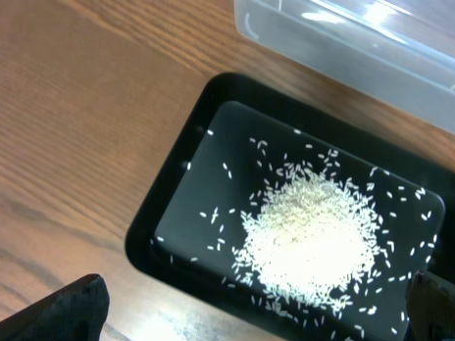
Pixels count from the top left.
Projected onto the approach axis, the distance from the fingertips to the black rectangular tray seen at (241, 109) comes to 243 millimetres.
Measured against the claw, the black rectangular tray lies left.
